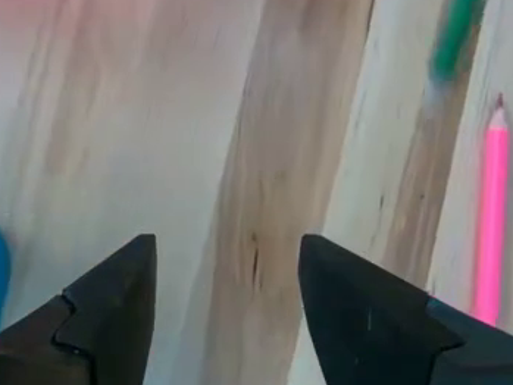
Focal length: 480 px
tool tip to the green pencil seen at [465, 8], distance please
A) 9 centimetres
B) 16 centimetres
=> B)
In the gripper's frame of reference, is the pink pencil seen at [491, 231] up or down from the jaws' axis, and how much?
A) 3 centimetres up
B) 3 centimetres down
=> B)
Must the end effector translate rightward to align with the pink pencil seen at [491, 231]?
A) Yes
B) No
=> A)
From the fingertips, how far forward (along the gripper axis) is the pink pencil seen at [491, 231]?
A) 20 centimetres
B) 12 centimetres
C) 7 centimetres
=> C)
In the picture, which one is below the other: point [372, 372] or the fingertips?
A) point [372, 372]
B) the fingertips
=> A)
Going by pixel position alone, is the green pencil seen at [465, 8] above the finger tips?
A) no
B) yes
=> B)
